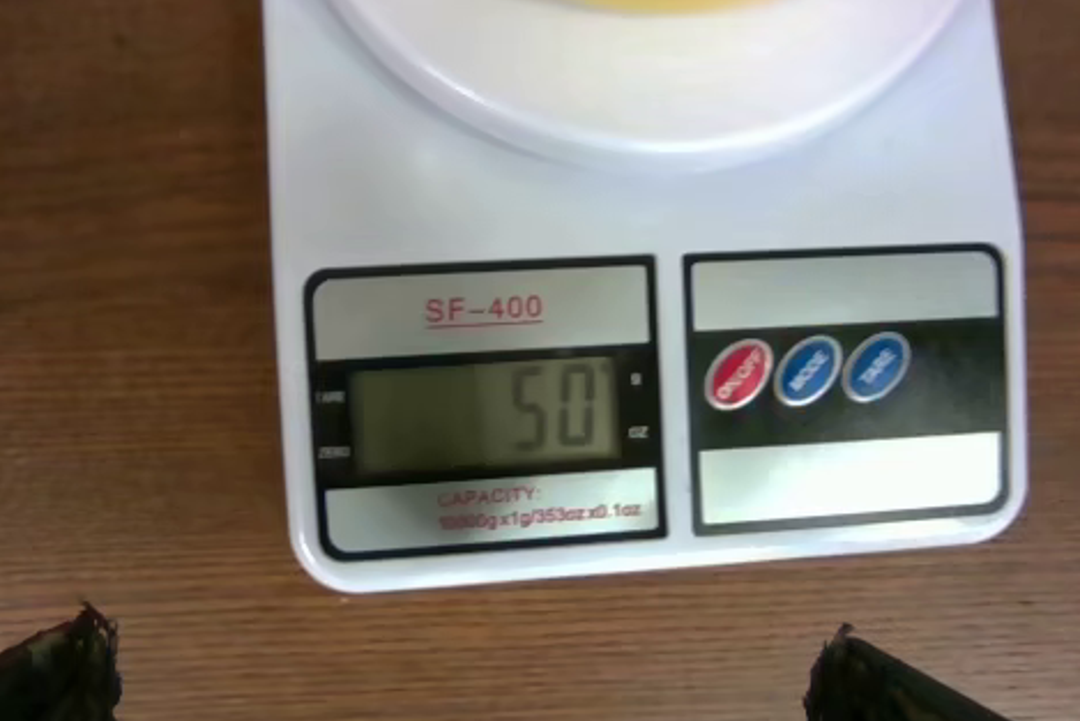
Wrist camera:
What does the grey display measure across, in centimeters?
2.0 cm.
I'd like the real length of the grey display, please. Use centimeters.
5.1 cm.
What's the distance from my viewpoint to the scale, in centimeters?
14.7 cm.
